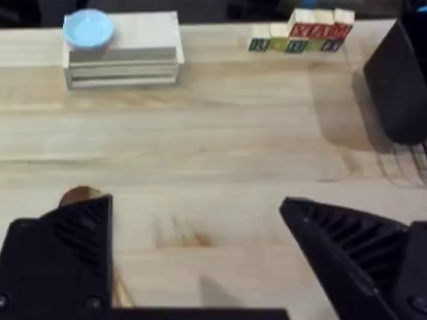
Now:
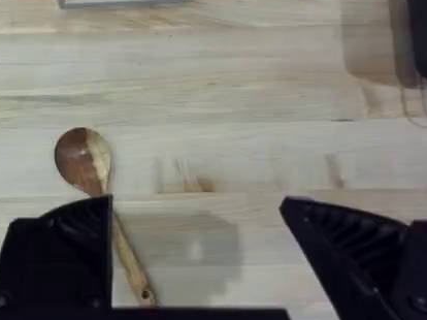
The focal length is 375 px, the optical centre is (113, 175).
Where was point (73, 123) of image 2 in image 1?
[77, 182]
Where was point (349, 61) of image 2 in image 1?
[325, 132]
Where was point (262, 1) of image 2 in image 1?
[242, 84]
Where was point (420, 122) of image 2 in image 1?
[398, 182]
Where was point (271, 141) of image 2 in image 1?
[262, 200]
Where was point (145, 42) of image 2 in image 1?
[142, 116]
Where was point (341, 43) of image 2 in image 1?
[316, 117]
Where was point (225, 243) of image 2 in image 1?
[225, 297]
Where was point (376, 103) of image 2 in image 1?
[356, 167]
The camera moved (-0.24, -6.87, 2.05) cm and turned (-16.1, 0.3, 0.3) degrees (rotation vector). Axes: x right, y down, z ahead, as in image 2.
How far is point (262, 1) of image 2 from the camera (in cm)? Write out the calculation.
Same point in image 1: (242, 84)
Lens distortion: small
Corrected for the turn = (242, 84) rotated by (16.1, -0.3, -0.3) degrees = (254, -40)
Disparity in y = -40 - 1 = -41 px
Pixels from centre = -40 - 175 = -215 px
Depth = (focal length · move down - pixels from centre · move ahead) / disparity = (375 · (-6.87) - (-215) · 2.05) / (-41) = (-2576.25 - (-440.75)) / (-41) = -2135.5 / (-41) = 52.1 cm
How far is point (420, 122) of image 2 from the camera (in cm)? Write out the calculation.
Same point in image 1: (398, 182)
Lens distortion: small
Corrected for the turn = (398, 182) rotated by (16.1, -0.3, -0.3) degrees = (405, 73)
Disparity in y = 73 - 122 = -49 px
Pixels from centre = 73 - 175 = -102 px
Depth = (focal length · move down - pixels from centre · move ahead) / disparity = (375 · (-6.87) - (-102) · 2.05) / (-49) = (-2576.25 - (-209.1)) / (-49) = -2367.15 / (-49) = 48.3 cm
